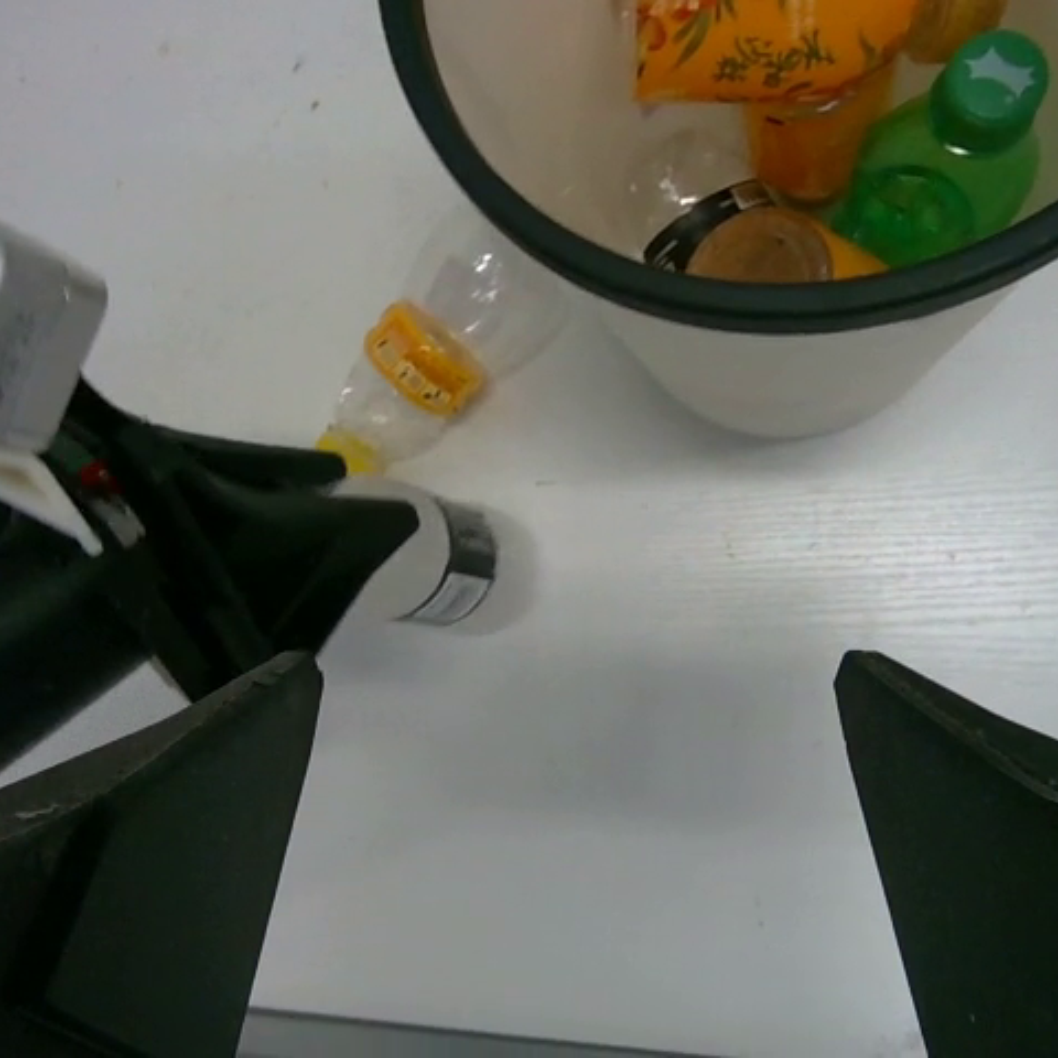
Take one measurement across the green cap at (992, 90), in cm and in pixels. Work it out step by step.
Physical size ~ 3.0 cm
Edge pixels: (933, 90), (1045, 90)
Apparent size = 1045 - 933 = 112 px
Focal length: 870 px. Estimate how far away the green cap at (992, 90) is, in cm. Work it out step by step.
Distance = focal length * physical size / apparent size = 870 * 3.0 / 112 = 23.3 cm
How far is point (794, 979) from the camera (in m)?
0.394
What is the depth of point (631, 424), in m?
0.429
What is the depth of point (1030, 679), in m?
0.382
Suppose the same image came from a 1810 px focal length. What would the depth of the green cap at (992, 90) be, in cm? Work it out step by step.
Distance = focal length * physical size / apparent size = 1810 * 3.0 / 112 = 48.5 cm
